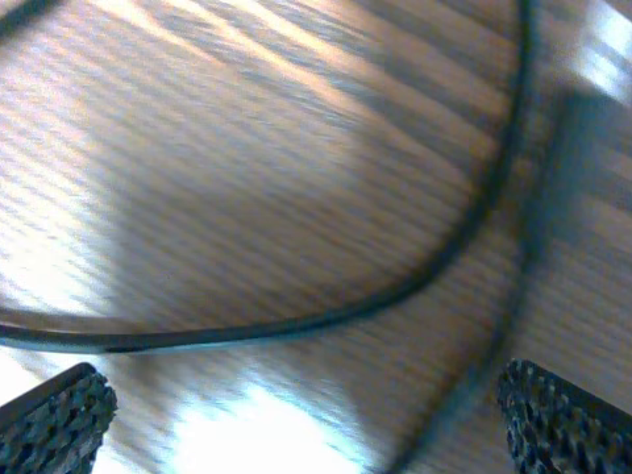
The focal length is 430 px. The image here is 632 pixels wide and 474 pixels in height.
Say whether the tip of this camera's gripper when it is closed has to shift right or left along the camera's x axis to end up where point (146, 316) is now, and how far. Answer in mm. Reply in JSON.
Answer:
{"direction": "left", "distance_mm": 37}

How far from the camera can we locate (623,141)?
0.312 feet

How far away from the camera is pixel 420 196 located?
3.85 inches

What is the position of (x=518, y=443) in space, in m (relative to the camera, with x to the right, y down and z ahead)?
(0.041, 0.042, 0.088)

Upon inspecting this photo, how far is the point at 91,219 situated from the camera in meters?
0.102

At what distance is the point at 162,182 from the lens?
0.329 ft

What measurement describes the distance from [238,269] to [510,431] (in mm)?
69

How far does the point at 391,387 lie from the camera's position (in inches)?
3.96

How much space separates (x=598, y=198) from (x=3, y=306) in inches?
5.66

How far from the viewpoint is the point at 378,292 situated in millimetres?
99

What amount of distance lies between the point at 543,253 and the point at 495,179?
20mm

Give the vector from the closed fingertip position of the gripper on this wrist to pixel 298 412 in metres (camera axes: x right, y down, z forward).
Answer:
(-0.001, 0.008, 0.007)

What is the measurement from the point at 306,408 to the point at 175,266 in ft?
0.151

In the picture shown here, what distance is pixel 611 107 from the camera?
95 millimetres

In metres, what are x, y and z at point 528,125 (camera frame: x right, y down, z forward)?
(0.047, -0.025, 0.096)

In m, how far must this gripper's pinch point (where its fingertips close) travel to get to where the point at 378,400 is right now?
0.020

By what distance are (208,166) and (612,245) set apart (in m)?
0.093

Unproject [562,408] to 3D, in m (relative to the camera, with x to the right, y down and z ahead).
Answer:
(0.043, 0.030, 0.075)

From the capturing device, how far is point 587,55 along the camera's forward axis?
0.310 feet

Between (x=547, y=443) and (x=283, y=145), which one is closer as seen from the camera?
(x=547, y=443)

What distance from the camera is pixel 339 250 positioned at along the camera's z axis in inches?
3.91

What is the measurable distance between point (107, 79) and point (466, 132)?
0.277 feet
